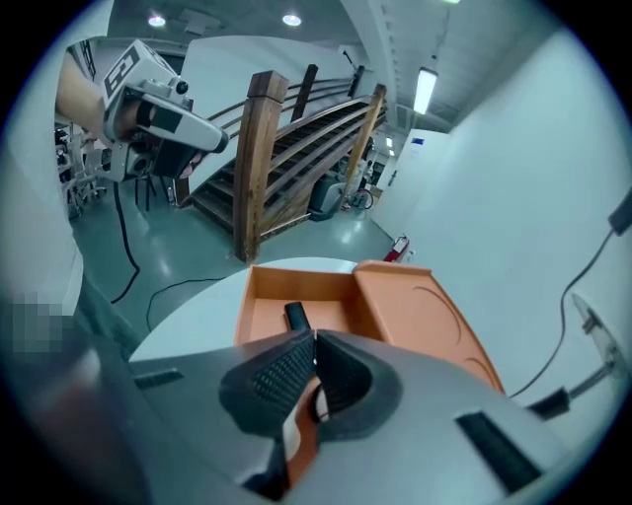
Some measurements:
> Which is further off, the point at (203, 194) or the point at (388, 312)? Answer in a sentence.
Between the point at (203, 194) and the point at (388, 312), the one lying at greater depth is the point at (203, 194).
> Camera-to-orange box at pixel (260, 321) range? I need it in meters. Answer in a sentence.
Relative to the camera, the orange box at pixel (260, 321) sits at a depth of 0.15 meters.
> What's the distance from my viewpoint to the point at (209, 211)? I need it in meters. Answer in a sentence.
The distance between the lens and the point at (209, 211) is 1.40 meters.
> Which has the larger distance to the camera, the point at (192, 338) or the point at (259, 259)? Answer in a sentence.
Depth comparison of the point at (192, 338) and the point at (259, 259): the farther is the point at (259, 259).
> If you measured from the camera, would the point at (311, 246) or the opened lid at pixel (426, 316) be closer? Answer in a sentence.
Comparing how far the point at (311, 246) and the opened lid at pixel (426, 316) are from the camera, the nearer is the opened lid at pixel (426, 316).
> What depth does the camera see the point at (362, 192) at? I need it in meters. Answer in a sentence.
The camera is separated from the point at (362, 192) by 3.31 meters.
